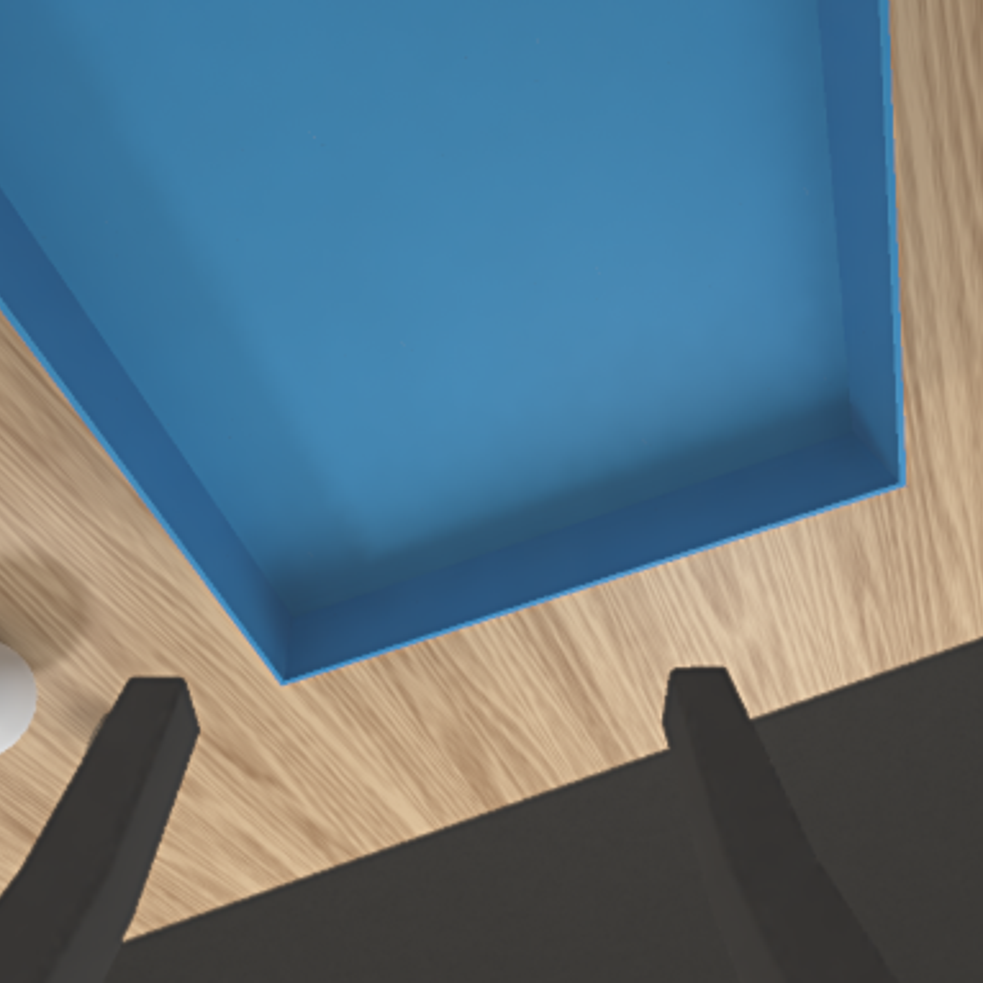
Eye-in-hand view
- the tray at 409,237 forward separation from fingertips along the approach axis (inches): 8.5
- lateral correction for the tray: left
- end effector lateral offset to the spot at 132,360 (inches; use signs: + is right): -4.7
